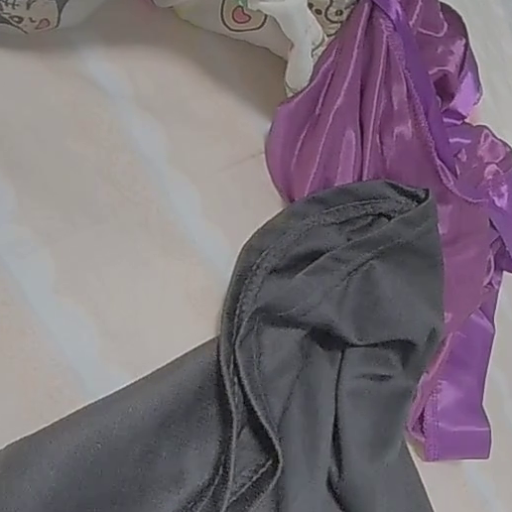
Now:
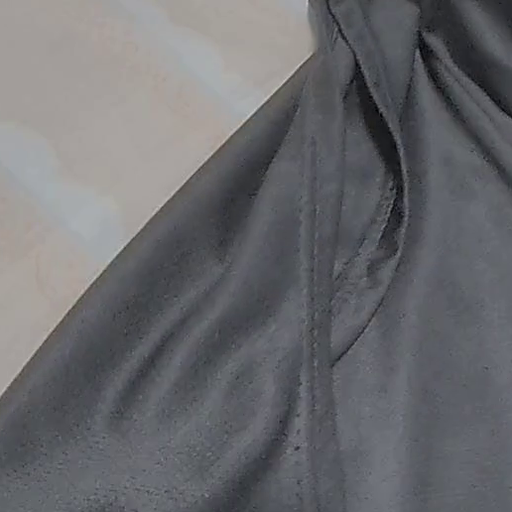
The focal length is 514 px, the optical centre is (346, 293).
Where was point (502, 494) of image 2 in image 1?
out of view
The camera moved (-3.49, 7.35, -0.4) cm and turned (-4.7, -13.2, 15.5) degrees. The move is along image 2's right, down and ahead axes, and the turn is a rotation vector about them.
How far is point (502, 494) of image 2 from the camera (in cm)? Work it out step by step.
Match in image 1: out of view, so can't triangulate
Depth by eye ≈ 16.8 cm
